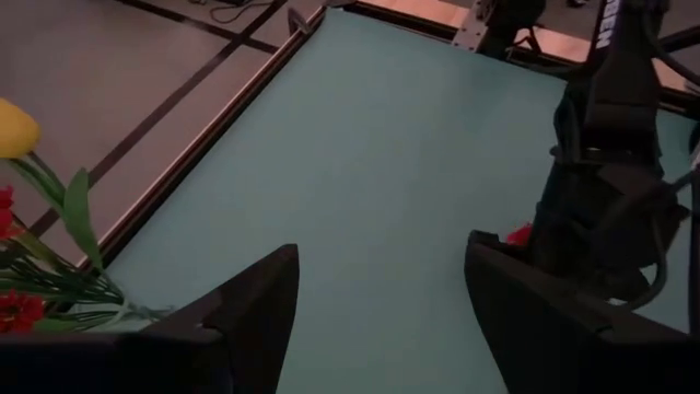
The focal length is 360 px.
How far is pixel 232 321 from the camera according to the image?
6.1 centimetres

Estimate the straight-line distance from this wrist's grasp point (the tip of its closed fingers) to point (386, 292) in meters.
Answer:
0.38

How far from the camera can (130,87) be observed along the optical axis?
191.9 cm

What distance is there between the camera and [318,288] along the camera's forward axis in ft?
1.55

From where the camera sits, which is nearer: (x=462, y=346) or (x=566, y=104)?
(x=566, y=104)

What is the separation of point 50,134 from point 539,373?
7.561 feet

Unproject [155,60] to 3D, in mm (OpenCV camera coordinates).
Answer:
(-1136, -806, 2031)

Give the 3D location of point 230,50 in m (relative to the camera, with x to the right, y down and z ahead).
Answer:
(-0.719, -0.879, 2.075)

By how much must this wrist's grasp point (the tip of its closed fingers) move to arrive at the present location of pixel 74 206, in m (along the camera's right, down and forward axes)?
(-0.227, -0.014, 0.164)

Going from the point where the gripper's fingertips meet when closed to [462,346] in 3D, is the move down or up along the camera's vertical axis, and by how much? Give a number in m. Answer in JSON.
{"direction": "down", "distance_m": 0.162}

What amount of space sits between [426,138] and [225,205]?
0.34 meters

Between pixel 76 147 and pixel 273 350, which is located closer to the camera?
pixel 273 350

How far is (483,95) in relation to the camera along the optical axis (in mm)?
659

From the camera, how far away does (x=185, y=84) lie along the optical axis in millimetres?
1932

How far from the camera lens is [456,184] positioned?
1.834ft

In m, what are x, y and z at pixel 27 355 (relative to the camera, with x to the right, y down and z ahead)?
(-0.032, 0.015, 0.035)

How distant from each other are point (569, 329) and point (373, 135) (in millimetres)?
563

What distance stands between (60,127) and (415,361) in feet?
6.97

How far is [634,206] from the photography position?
273 mm

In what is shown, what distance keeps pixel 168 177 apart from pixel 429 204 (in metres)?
0.41

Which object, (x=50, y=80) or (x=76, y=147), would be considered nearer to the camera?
(x=76, y=147)

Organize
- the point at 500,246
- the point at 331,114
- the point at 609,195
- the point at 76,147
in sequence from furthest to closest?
the point at 76,147 > the point at 331,114 > the point at 500,246 > the point at 609,195

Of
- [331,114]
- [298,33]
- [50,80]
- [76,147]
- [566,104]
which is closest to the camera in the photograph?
[566,104]

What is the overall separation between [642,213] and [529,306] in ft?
0.92

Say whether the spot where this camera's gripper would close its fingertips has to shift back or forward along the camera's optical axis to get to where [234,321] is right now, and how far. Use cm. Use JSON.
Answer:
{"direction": "back", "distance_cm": 4.8}

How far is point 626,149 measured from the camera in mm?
307

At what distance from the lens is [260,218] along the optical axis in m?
0.53
